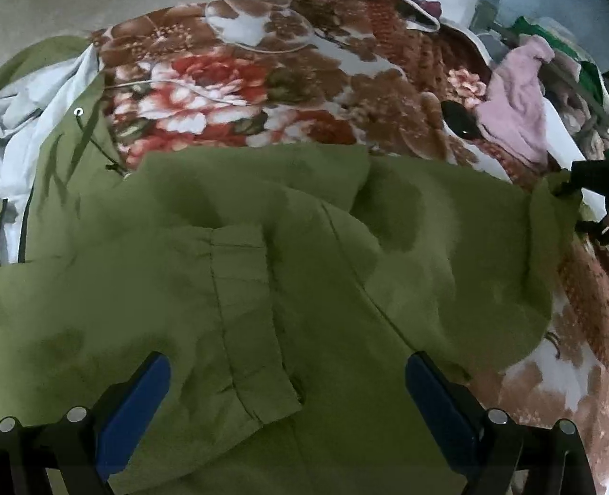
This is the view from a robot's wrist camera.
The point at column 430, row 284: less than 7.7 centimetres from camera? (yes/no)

no

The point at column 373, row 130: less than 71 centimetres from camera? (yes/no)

yes

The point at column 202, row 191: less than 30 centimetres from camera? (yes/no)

yes

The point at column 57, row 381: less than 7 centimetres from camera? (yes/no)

no

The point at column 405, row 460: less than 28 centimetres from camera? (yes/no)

yes

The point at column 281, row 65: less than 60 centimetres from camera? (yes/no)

yes

